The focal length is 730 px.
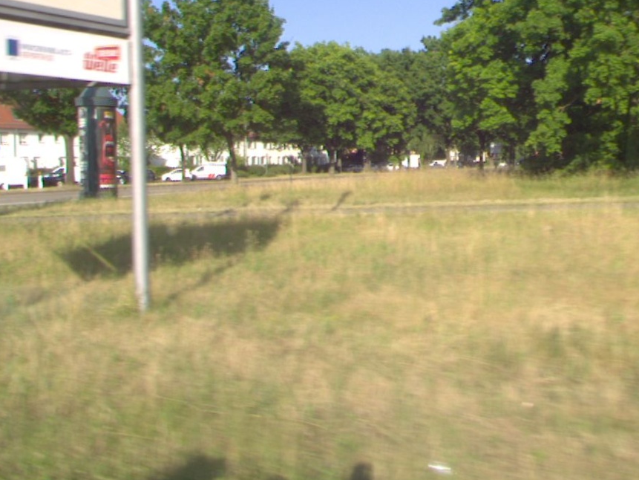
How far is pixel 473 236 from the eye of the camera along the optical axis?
13.0m

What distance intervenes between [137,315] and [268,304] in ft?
4.66

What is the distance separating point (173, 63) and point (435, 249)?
2887 centimetres

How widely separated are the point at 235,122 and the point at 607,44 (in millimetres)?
18024

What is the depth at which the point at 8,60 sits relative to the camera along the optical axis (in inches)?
269

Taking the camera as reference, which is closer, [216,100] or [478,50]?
[478,50]

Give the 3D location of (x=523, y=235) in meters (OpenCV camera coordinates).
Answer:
(3.72, -0.07, 12.99)

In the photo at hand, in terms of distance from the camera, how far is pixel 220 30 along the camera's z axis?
123ft

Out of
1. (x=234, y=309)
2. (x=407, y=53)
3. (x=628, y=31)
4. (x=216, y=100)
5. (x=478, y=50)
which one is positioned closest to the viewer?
(x=234, y=309)

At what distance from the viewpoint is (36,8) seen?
7.01 metres

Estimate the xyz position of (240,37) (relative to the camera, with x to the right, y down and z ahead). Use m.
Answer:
(-3.94, -9.77, 36.59)

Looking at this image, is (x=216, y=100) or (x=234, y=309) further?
(x=216, y=100)

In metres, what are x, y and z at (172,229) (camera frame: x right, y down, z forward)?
(-3.01, -0.24, 15.59)

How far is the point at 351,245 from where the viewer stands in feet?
42.2

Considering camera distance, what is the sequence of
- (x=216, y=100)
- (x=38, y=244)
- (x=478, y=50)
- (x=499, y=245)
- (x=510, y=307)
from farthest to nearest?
(x=216, y=100) > (x=478, y=50) > (x=38, y=244) > (x=499, y=245) > (x=510, y=307)

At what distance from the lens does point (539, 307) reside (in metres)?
7.60

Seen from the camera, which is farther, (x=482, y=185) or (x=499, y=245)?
(x=482, y=185)

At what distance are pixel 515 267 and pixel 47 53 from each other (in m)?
6.60

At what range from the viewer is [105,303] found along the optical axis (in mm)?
8661

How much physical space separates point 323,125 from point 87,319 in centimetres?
3955

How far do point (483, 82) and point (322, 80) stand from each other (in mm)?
13999

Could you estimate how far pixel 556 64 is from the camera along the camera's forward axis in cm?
2910

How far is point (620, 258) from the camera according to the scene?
1011cm
